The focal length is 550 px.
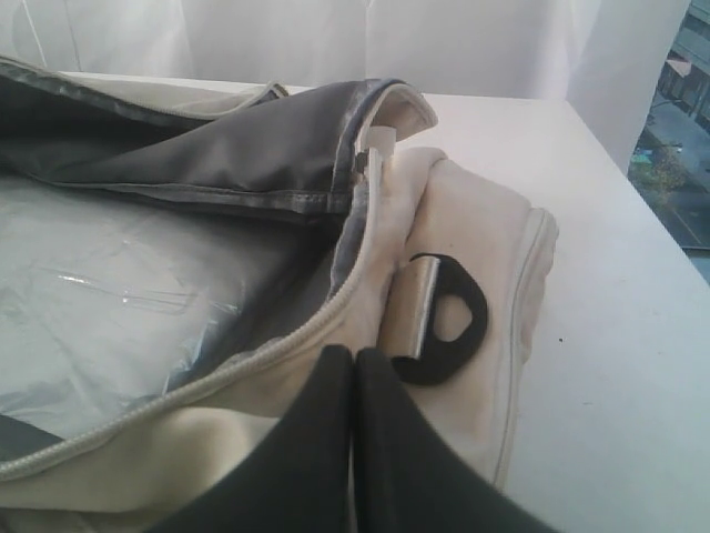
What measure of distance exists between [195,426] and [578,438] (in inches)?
8.39

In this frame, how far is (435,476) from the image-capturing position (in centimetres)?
7.2

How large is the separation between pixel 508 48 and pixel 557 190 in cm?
35.3

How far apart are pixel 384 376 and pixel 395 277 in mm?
93

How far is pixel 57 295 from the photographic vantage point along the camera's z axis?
0.26 meters

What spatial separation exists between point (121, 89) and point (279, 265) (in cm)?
14.9

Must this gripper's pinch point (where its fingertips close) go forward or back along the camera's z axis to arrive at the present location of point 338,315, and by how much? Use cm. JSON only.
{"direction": "forward", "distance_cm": 3.0}

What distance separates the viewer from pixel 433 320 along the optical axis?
0.18 meters

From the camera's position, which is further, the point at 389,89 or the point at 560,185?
the point at 560,185

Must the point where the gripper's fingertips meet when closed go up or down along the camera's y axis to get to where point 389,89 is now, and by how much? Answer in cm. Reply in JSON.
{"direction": "up", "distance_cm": 11.7}

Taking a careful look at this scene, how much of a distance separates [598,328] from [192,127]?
0.899 feet

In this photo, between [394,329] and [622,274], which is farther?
[622,274]

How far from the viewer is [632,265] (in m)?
0.39

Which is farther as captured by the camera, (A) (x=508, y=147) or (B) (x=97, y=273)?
(A) (x=508, y=147)

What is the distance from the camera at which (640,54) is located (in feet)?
2.45

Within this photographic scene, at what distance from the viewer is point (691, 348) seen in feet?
1.05

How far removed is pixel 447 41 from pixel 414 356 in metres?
0.67

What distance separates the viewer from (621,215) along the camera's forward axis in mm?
446

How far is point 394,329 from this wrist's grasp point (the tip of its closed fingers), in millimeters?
59

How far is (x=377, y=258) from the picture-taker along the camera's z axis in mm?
178

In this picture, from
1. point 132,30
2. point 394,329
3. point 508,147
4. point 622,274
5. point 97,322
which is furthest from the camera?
point 132,30

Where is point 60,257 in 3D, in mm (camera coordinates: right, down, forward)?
(-151, 8, 283)

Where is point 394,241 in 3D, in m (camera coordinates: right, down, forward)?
(0.014, 0.000, 0.192)

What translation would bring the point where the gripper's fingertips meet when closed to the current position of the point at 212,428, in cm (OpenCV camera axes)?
(-3.2, 1.2, 0.8)

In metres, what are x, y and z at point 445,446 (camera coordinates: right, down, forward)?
(0.013, 0.030, 0.080)

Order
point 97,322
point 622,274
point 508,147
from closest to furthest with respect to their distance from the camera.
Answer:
point 97,322, point 622,274, point 508,147

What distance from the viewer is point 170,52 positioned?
2.589 feet
